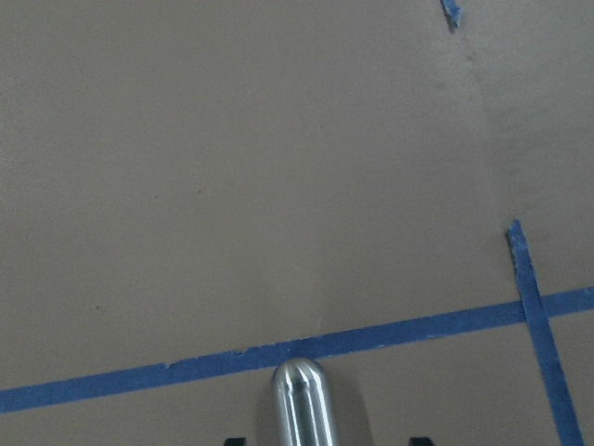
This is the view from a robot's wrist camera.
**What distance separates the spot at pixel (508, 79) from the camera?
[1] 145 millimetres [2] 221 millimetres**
2

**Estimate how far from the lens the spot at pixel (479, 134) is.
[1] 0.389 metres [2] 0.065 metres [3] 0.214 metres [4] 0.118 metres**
3

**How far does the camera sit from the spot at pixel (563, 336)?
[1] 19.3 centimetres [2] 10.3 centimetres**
1

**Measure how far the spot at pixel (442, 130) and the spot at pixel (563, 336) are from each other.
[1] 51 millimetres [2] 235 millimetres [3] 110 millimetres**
3

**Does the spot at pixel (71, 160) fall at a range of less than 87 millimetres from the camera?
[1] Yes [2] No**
2

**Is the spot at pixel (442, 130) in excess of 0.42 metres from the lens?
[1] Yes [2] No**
2

